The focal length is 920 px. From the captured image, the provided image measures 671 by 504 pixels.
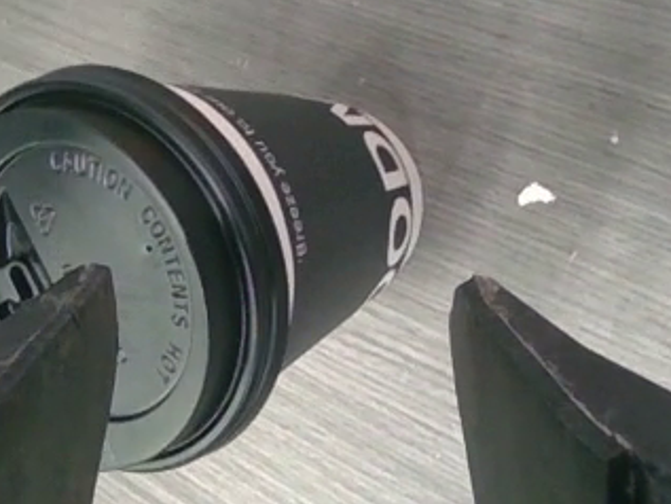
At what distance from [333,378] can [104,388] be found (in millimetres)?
168

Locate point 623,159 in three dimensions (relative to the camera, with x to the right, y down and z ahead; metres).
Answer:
(0.077, -0.025, 0.248)

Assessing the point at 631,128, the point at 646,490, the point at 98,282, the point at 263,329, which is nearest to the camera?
the point at 646,490

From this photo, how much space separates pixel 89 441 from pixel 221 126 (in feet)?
0.231

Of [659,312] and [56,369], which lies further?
[659,312]

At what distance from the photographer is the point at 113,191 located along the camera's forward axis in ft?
0.559

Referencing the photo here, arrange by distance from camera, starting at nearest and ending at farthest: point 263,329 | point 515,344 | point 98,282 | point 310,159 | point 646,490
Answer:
point 646,490 < point 515,344 < point 98,282 < point 263,329 < point 310,159

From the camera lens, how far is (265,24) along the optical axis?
0.960 ft

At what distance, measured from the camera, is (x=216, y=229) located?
17.3cm

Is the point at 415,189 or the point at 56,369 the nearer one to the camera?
the point at 56,369

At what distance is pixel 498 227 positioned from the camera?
0.880 feet

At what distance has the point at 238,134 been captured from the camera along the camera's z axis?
0.598 ft

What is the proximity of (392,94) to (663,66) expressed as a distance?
0.078 metres

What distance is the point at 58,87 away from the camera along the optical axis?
18.1 cm

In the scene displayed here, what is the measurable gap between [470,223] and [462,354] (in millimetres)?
134

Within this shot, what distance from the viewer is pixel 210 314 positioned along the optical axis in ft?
0.562

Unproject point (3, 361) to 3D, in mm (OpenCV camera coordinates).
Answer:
(-37, 12, 101)

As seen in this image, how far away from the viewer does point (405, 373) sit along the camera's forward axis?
0.292 meters

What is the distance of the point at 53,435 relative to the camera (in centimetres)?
11.2

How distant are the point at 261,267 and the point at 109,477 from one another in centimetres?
22.2

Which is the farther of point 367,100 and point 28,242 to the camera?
point 367,100

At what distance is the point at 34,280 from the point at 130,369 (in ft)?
0.101

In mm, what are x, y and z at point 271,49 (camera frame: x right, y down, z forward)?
(-21, -66, 293)
